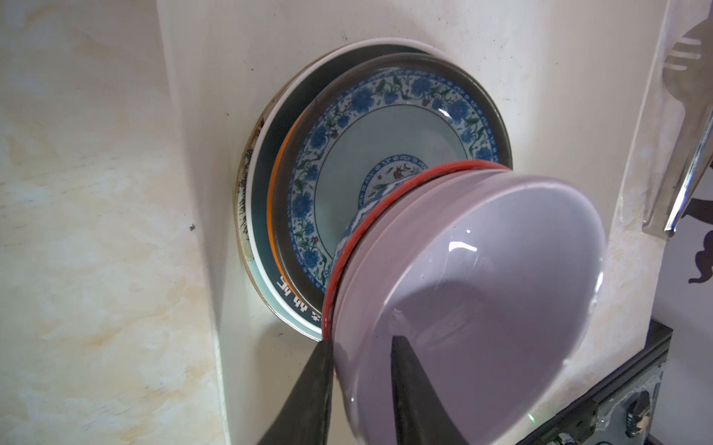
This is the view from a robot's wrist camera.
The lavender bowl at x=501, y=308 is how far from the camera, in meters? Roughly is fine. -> 0.13
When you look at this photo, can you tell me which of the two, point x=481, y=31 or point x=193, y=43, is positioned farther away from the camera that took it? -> point x=481, y=31
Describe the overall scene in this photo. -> Several bowls are nested together and tilted on their side, resting partly over a stack of plates on a pale surface. The top plate has a blue floral border, and the front bowl is plain and pale lavender. Two dark gripper fingers show at the bottom edge, and a metal utensil lies at the upper right.
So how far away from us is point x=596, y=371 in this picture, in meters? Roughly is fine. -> 0.39
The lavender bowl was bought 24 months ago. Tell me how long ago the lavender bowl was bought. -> 24 months ago.
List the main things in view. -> Nested bowls, stacked plates, a metal fork-like utensil, a marbled surface and dark gripper fingers.
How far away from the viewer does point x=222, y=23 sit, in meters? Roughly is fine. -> 0.14
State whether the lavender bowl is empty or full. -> It is empty.
